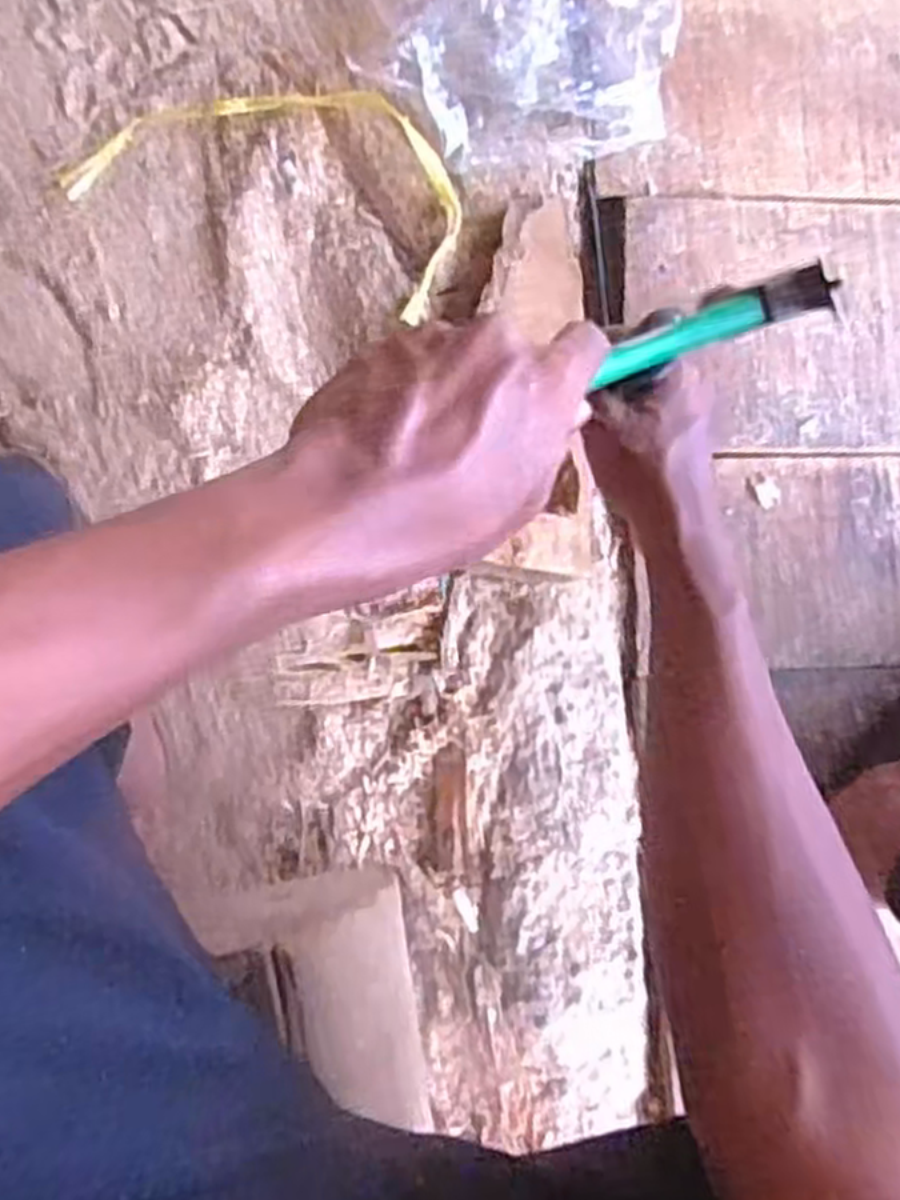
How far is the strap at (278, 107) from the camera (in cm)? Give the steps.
Edge pixels: (56, 175), (429, 311)
Actual size ≈ 28.2 cm
Size in pixels = √((429 − 56)² + (311 − 175)²) = 397 px
Focal length ≈ 1030 px
Distance = focal length × actual size ÷ size in pixels = 1030 × 28.2 ÷ 397 = 73.2 cm
